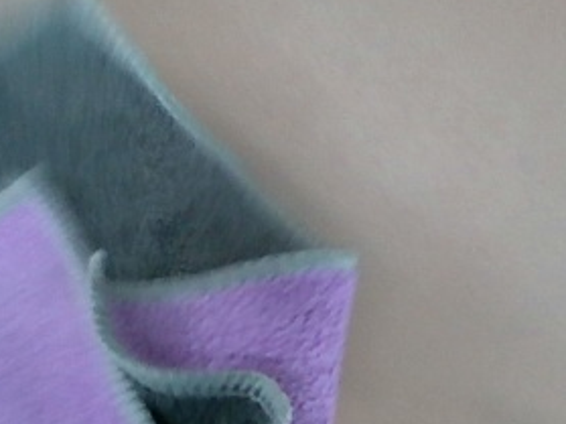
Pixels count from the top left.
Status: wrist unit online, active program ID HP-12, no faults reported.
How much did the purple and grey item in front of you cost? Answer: I can't tell its price from the photo.
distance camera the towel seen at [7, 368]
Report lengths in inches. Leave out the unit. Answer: 8
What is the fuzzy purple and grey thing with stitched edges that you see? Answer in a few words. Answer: A cloth or towel
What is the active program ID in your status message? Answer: The active program ID is HP-12.
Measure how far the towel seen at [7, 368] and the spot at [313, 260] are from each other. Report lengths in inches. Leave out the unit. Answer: 3
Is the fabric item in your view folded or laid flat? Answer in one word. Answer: Folded
